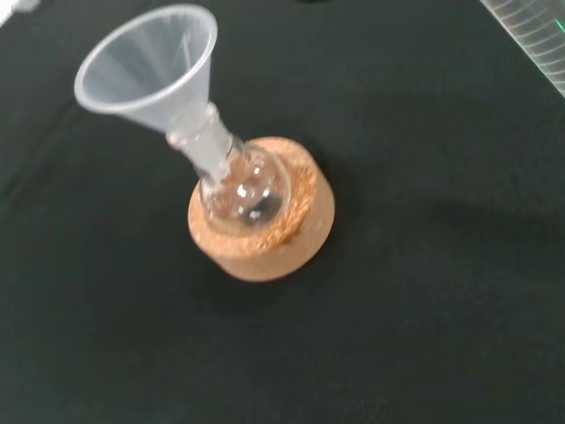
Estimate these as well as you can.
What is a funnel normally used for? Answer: It is used to pour liquid or powder into a container with a narrow opening.
Distance of the point at (473, 177) from the lens, in meters? Number only. Answer: 0.281
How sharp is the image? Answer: Slightly blurry and soft.
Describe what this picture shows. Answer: A clear plastic funnel sits in the neck of a small round glass flask, which rests on a cork ring on a dark surface.
